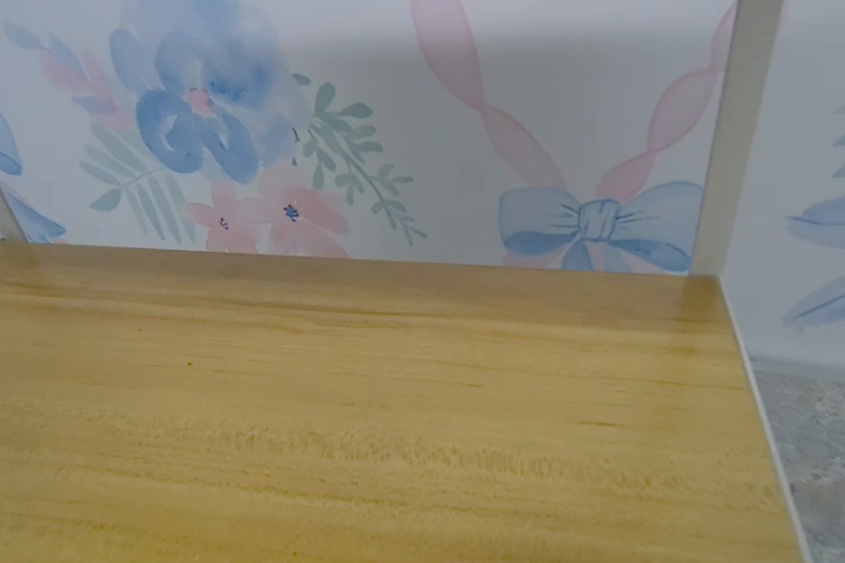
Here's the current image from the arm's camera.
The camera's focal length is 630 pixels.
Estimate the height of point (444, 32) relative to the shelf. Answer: 2.1 centimeters
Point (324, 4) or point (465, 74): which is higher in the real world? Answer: Point (324, 4)
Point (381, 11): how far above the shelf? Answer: 3.2 centimeters
